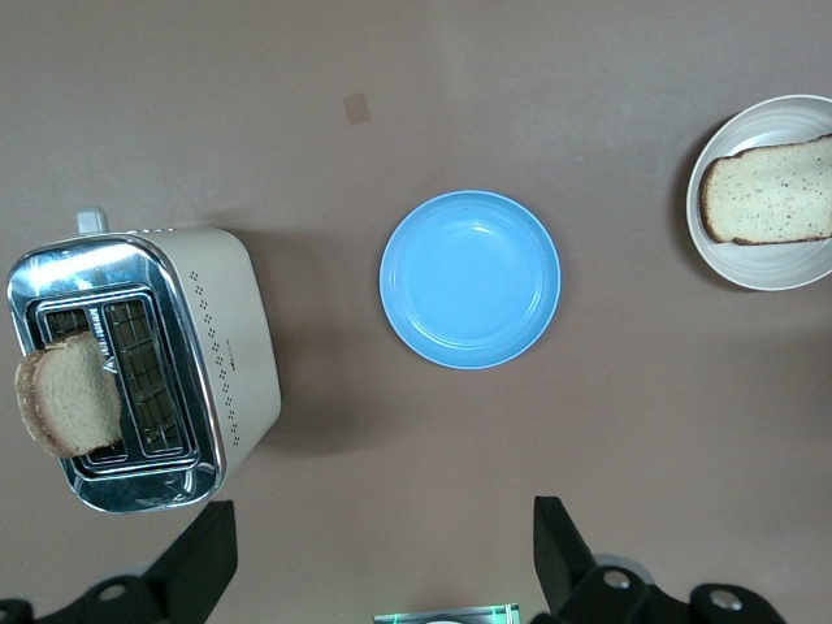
Width-wise, the blue plate comes in at 7.8 inches.
Going straight from the toaster at column 169, row 302 to the bread slice at column 763, row 195 covers 23.3 inches.
In this image, the depth of the blue plate is roughly 22.6 inches.
The distance from the camera to the bread slice at column 763, row 195 comes out to 20.7 inches.
